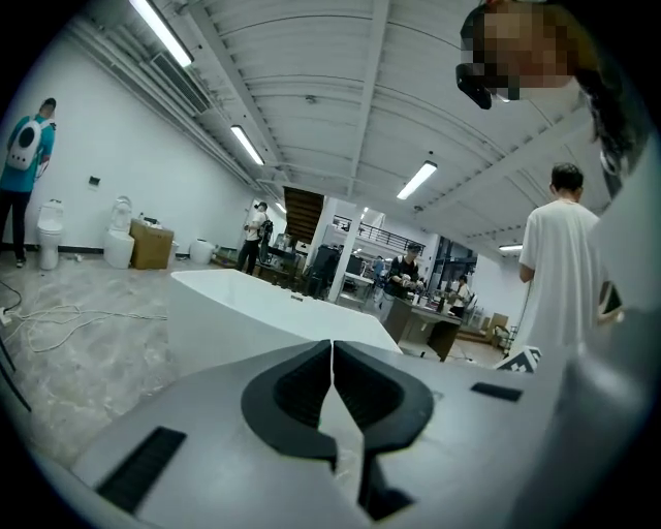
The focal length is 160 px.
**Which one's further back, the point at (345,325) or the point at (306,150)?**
the point at (306,150)

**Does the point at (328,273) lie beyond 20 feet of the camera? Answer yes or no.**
no

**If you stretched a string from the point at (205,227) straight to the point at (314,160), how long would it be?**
10.4 feet

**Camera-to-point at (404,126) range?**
4.9 feet

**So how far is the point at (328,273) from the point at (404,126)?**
10.4 feet

